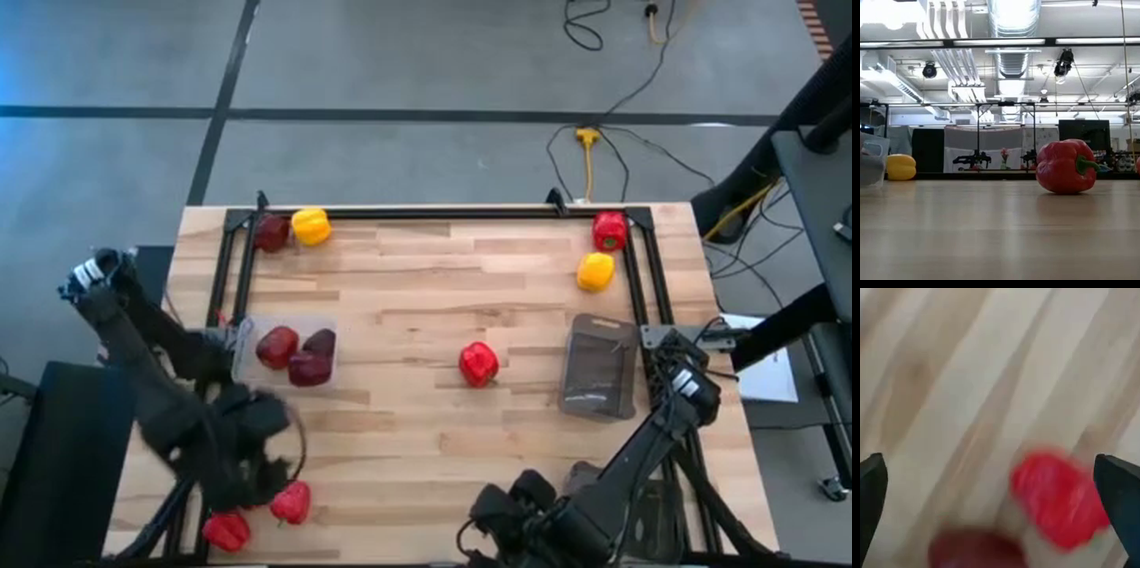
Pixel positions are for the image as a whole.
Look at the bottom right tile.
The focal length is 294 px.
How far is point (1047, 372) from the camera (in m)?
0.261
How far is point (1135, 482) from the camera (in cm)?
8.3
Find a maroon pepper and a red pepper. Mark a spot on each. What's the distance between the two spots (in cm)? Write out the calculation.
Maroon pepper: pixel (977, 555), depth ≈ 21.9 cm
Red pepper: pixel (1059, 498), depth ≈ 20.5 cm
Offset in the image plane ≈ 7.4 cm
Depth offset = 21.9 - 20.5 = 1.4 cm
Total distance = sqrt(offset in the image plane^2 + depth offset^2) = sqrt(7.4^2 + 1.4^2) = 7.5 cm
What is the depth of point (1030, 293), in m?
0.257
